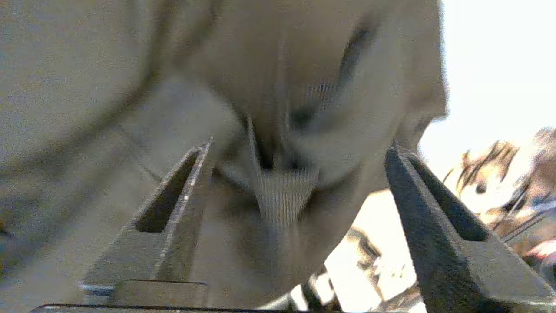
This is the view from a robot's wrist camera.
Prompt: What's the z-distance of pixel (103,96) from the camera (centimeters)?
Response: roughly 22.5 centimeters

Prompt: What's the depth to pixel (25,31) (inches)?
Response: roughly 8.0 inches

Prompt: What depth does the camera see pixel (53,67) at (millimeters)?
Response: roughly 213 millimeters

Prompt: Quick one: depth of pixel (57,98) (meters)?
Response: roughly 0.215 meters

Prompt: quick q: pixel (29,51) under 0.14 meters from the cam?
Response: no

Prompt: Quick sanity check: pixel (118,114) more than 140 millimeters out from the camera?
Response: yes

